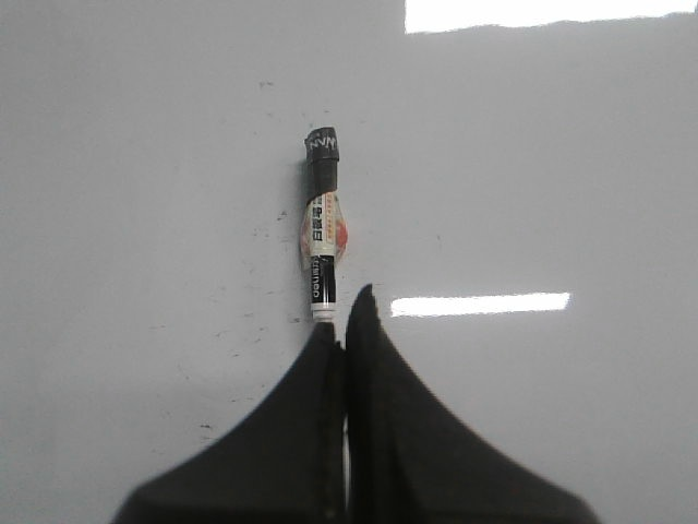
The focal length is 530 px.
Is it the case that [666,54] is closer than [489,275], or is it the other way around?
[489,275]

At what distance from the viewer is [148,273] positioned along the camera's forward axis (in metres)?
0.339

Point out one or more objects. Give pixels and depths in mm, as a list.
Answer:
- whiteboard [545,164]: 352 mm
- black marker [322,234]: 315 mm

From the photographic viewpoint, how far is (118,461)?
0.318 m

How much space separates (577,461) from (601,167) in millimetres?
182

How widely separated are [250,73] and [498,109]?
170 mm

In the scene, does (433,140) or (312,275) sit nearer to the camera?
(312,275)

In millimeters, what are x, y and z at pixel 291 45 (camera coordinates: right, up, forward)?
(-40, 132, 368)

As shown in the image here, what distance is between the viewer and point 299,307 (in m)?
0.335

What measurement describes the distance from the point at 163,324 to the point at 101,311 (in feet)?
0.128

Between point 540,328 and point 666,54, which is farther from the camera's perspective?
point 666,54

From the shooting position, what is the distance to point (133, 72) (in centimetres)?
36.4

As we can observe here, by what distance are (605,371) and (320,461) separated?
30.7cm

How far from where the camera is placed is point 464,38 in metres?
0.369

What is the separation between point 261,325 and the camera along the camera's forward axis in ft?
1.091

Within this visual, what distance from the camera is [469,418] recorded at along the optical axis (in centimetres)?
32.0

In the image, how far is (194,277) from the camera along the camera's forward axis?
0.339 metres

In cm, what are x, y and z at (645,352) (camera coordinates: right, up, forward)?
(17.9, -6.9, 32.7)
